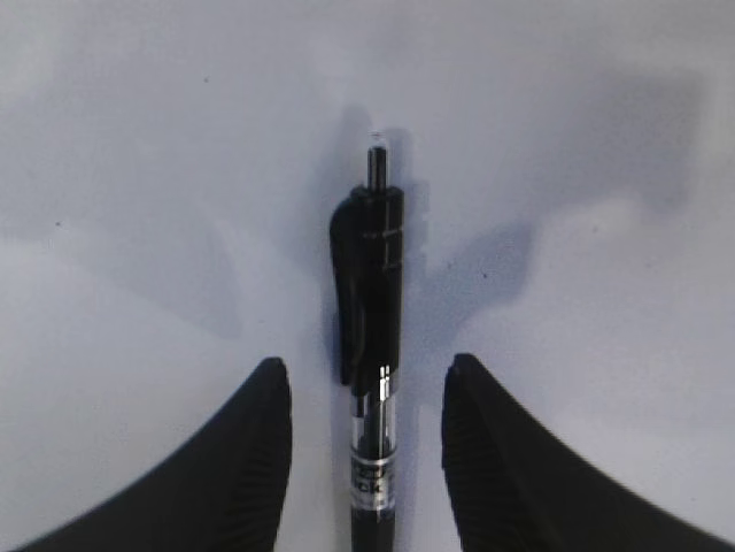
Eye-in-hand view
sideways + vertical offset from gripper axis to the black pen at (373, 277)
(Unit: mm) Reply in plain English. Answer: It needs 2 millimeters right and 19 millimeters up.
